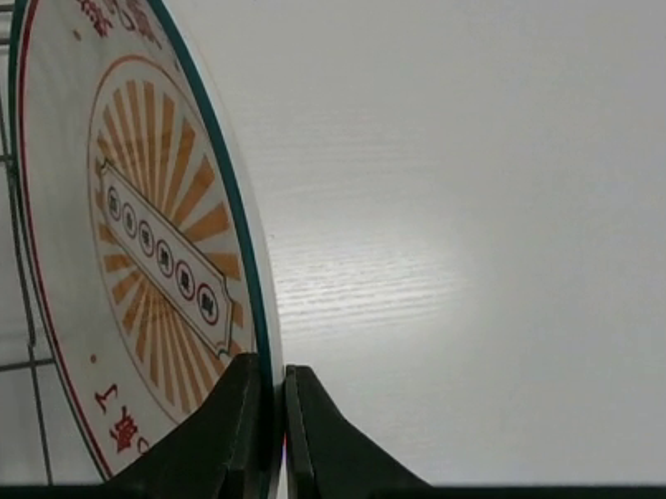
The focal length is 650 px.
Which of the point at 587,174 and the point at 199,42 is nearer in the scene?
the point at 199,42

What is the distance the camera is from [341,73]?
1.304 ft

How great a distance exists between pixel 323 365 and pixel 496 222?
142mm

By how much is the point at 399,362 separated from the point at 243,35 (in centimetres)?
21.5

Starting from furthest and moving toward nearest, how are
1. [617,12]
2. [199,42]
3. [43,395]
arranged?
1. [617,12]
2. [199,42]
3. [43,395]

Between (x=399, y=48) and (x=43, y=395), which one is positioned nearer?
(x=43, y=395)

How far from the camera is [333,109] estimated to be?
395 mm

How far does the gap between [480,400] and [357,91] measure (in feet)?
0.670

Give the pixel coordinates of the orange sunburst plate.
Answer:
(139, 280)

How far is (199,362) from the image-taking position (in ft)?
0.578

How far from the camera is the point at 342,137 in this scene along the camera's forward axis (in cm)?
39.5

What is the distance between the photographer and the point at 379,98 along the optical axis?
1.321 feet

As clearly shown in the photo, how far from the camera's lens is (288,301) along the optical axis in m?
0.381

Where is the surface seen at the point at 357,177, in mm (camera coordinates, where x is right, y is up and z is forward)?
(14, 43, 396)

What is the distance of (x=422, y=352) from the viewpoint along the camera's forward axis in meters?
0.400

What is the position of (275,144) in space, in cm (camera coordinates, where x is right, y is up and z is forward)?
(-3.5, 6.1, 38.4)

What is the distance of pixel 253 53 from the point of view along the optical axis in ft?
1.260

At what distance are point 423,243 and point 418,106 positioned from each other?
0.084m
